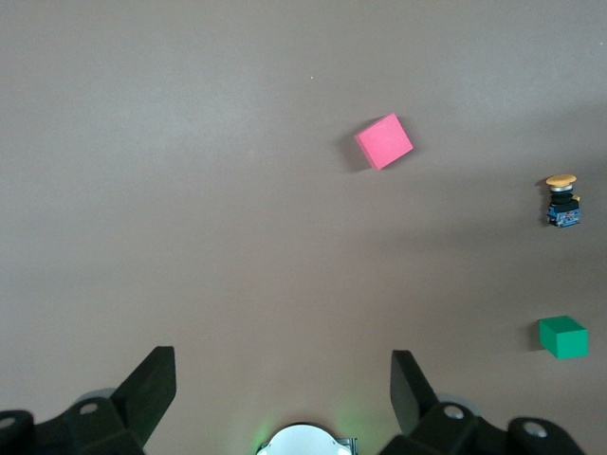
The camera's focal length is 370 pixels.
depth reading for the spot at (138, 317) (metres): 0.676
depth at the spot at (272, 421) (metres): 0.721
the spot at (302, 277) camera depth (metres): 0.647
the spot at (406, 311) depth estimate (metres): 0.657
